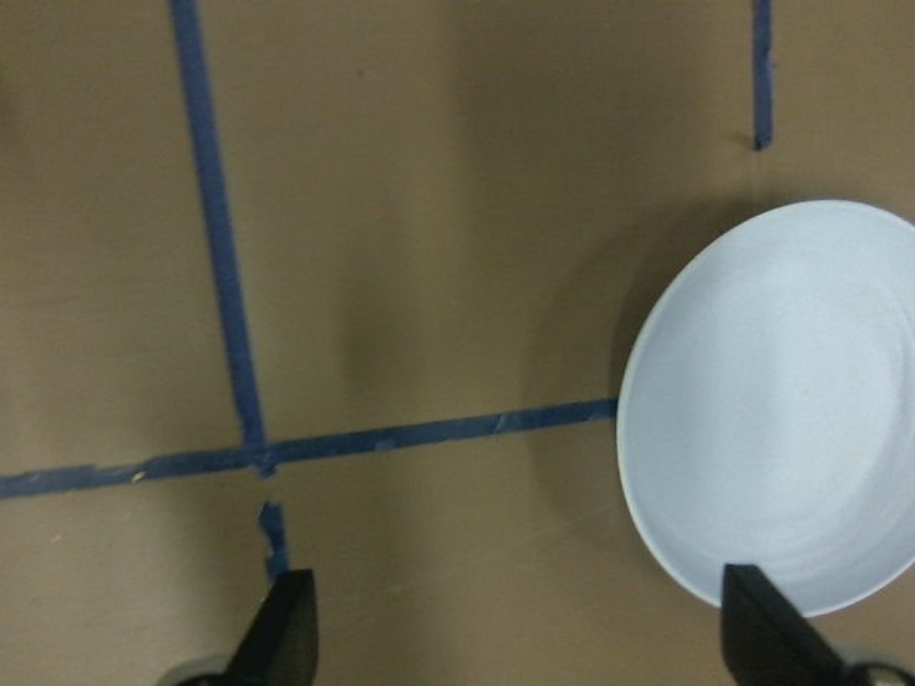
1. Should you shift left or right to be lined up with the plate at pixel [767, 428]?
right
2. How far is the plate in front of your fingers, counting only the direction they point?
17.1 cm
